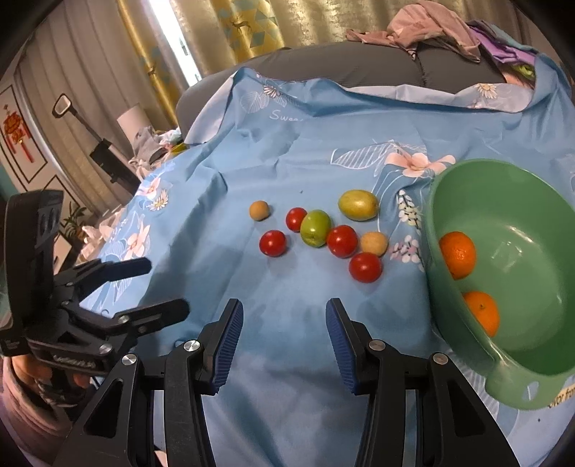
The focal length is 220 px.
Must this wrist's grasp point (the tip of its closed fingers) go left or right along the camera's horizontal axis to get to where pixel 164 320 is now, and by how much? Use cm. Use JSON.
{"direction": "left", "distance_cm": 7.8}

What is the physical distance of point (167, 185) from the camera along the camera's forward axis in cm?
41.9

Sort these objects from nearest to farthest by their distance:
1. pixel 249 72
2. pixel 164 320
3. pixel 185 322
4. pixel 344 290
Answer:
pixel 164 320, pixel 344 290, pixel 185 322, pixel 249 72

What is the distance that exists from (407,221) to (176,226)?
12.98 inches

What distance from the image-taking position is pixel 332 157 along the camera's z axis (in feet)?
0.96

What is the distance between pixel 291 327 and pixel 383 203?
0.532 ft

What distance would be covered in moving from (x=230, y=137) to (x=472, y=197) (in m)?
0.53

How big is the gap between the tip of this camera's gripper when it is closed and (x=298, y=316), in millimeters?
67

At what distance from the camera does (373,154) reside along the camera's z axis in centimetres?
27.1

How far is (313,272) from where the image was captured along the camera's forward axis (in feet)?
0.71

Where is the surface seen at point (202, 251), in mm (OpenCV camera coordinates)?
(-112, 6, 281)

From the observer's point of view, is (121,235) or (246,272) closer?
(246,272)

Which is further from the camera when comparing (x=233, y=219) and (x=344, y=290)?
(x=233, y=219)

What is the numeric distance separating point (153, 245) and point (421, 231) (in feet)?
1.23

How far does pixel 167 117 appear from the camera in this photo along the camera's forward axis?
99.8 cm

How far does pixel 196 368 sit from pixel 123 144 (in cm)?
169.9

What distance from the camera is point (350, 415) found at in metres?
0.12

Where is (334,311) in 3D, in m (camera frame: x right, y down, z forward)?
(0.024, 0.033, 0.106)

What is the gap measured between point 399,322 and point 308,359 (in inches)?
2.83

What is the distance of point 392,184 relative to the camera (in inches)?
8.62

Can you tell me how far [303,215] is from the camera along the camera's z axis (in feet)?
0.81

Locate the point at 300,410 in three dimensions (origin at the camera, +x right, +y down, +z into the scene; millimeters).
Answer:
(10, 118, 128)

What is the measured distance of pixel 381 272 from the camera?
7.11 inches

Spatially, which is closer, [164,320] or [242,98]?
[164,320]

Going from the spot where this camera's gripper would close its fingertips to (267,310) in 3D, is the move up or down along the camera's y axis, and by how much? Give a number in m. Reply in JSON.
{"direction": "down", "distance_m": 0.024}

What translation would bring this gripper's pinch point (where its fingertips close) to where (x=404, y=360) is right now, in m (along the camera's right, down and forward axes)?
(0.044, 0.007, -0.061)

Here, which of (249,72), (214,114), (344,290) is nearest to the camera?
(344,290)
